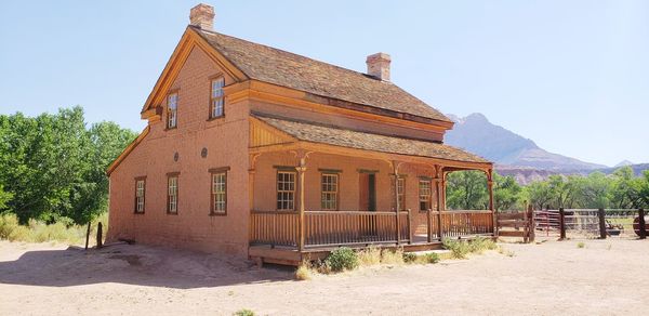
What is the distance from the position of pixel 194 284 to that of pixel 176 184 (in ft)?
22.2

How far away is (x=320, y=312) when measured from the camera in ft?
28.3

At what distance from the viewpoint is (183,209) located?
57.5 ft

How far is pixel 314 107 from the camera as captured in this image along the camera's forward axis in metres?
17.0

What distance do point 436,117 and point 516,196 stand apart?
178 feet

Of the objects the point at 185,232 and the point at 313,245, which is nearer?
the point at 313,245

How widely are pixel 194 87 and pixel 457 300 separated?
12067 millimetres

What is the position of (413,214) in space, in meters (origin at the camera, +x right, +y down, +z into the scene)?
(3.57, 2.27, 20.39)

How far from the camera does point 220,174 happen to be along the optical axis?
52.9ft

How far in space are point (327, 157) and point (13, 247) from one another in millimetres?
13427

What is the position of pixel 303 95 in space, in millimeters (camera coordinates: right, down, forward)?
(-684, -2016, 16531)

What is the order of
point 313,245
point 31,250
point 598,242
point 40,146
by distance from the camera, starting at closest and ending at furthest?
point 313,245, point 31,250, point 598,242, point 40,146

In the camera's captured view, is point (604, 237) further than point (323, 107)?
Yes

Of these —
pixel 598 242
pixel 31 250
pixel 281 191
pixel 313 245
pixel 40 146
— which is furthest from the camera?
pixel 40 146

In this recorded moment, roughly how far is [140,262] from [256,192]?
4.07 meters

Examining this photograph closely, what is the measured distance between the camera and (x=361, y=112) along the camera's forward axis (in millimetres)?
18562

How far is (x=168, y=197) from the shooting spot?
18.5m

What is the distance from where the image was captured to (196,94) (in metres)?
17.8

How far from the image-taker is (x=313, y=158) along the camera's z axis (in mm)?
16562

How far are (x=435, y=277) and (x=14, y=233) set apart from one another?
20.0m

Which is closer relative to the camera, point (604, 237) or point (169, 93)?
point (169, 93)

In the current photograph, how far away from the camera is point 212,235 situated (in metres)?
16.1

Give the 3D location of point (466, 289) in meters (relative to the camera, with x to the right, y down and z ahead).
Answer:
(3.04, 2.81, 10.90)
